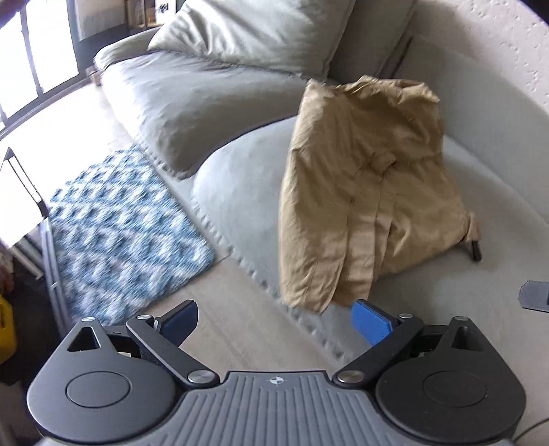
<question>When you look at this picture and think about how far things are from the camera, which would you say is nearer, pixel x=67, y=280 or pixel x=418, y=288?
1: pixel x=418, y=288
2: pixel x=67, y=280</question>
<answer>1</answer>
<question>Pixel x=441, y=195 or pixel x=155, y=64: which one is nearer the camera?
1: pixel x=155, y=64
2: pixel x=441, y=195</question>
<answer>2</answer>
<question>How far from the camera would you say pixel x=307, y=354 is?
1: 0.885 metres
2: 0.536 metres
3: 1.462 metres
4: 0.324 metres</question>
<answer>2</answer>
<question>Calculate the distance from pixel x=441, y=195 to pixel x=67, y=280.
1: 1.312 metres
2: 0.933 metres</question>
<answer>2</answer>
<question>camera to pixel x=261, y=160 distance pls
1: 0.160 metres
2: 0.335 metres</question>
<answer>2</answer>
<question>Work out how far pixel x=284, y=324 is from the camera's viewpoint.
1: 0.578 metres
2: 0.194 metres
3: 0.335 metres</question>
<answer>1</answer>
